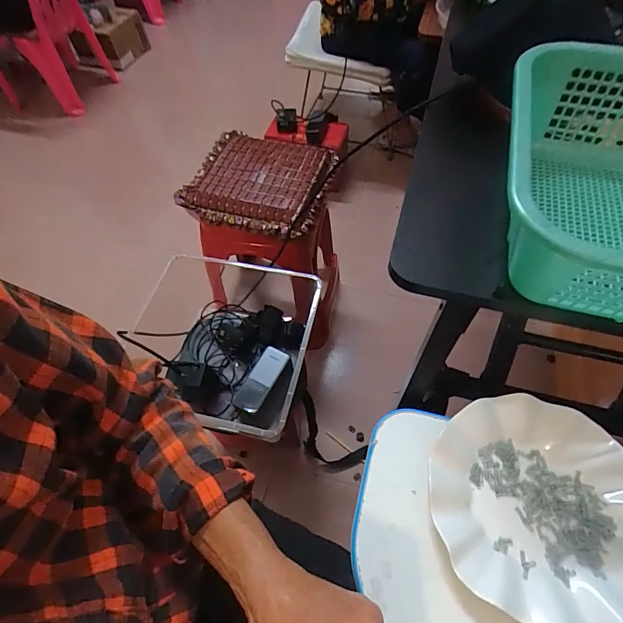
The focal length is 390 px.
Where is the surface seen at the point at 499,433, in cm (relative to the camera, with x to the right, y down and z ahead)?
(18.4, 12.0, 37.9)

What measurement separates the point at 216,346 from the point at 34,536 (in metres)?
0.55

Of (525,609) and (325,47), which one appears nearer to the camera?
(525,609)

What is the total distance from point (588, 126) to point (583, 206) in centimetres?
10.6

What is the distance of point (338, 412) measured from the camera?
4.637 ft

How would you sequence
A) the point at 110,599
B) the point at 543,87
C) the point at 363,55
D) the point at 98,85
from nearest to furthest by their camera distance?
1. the point at 110,599
2. the point at 543,87
3. the point at 363,55
4. the point at 98,85

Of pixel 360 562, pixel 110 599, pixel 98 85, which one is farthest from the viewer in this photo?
pixel 98 85

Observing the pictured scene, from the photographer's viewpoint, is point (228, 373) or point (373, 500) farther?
point (228, 373)

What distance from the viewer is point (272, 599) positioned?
0.25 m

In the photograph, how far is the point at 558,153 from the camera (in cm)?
46.5

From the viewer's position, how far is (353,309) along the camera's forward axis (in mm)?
1329

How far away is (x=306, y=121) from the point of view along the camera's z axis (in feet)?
4.83

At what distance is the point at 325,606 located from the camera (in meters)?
0.25

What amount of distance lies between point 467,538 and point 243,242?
718 millimetres

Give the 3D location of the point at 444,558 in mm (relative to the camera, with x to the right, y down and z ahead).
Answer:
(114, 211, 327)

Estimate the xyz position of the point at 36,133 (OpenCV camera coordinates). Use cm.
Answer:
(-138.3, -89.3, 200.4)

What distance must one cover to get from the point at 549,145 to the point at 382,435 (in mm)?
392

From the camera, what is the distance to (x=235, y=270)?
1077 mm

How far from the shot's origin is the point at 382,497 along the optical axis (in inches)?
14.15

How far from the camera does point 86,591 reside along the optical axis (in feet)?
0.90

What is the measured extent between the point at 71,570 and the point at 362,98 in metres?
2.25

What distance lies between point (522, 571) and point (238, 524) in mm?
236

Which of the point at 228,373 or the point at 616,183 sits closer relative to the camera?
the point at 616,183
